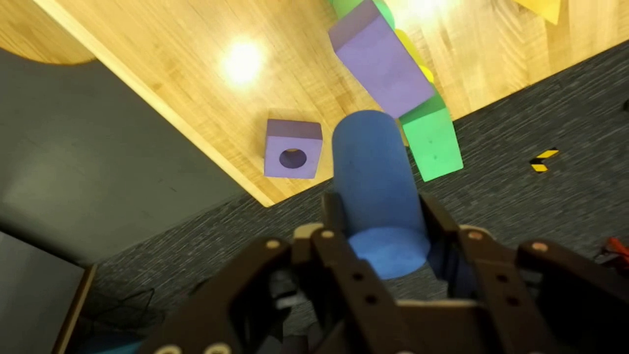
(1) Report the point-to-point distance between the spot at pixel [175, 244] and the blue cylindrical block at pixel [374, 162].
Solution: 244 centimeters
(2) Which is at less depth: the blue cylindrical block at pixel [374, 162] or the spot at pixel [223, 15]?
Solution: the blue cylindrical block at pixel [374, 162]
(3) Which has more distance from the camera: the spot at pixel [217, 208] or the spot at pixel [493, 228]?
Solution: the spot at pixel [493, 228]
(4) From this vantage point, how far off is the spot at pixel [359, 265]?
Solution: 10 centimeters
(5) What is the depth value of the spot at pixel [152, 306]?
Solution: 289 centimeters
(6) Is it the case that the spot at pixel [584, 68] is closer to the camera than the spot at pixel [175, 244]? (Y/N)
Solution: Y
